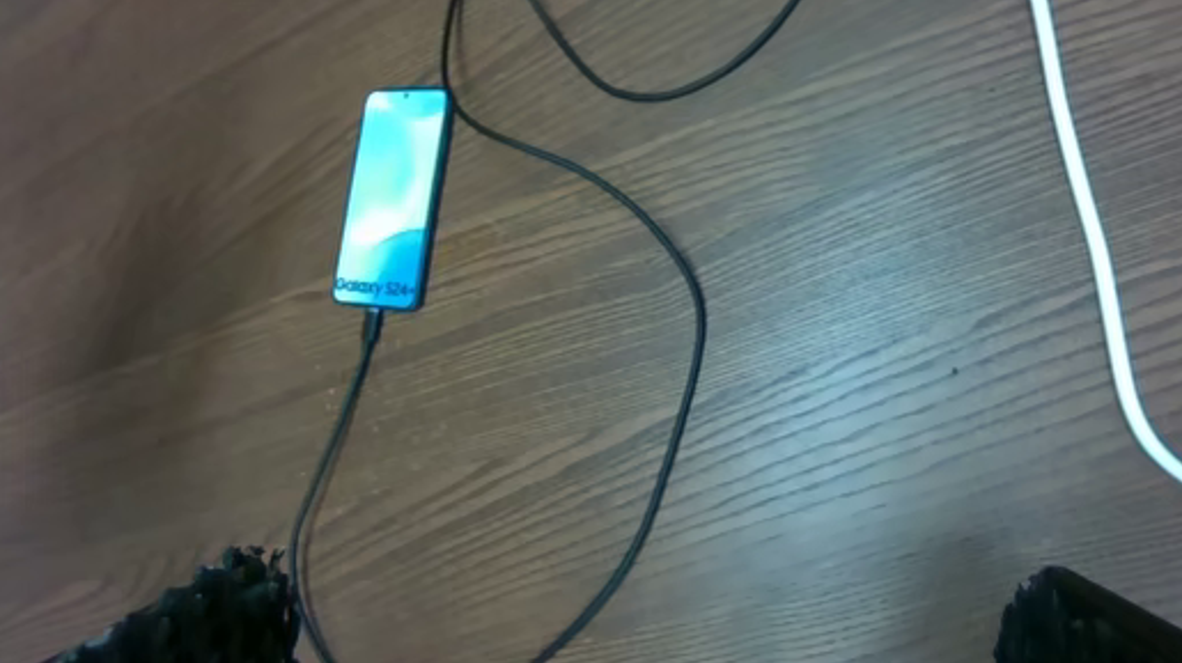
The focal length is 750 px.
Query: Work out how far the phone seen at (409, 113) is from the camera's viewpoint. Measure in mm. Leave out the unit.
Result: 525
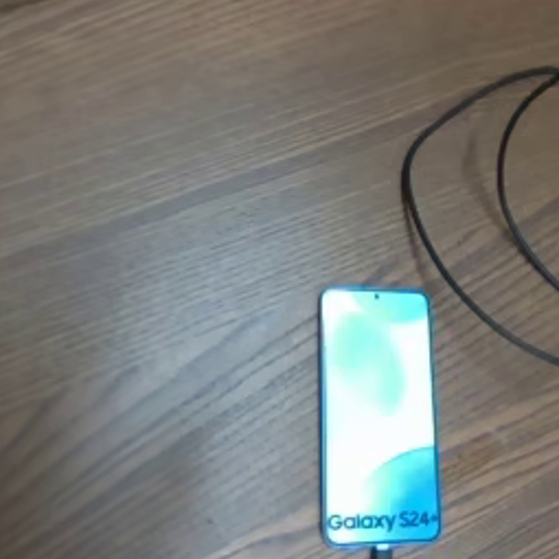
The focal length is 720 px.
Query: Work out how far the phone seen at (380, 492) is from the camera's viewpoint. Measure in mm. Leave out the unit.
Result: 443
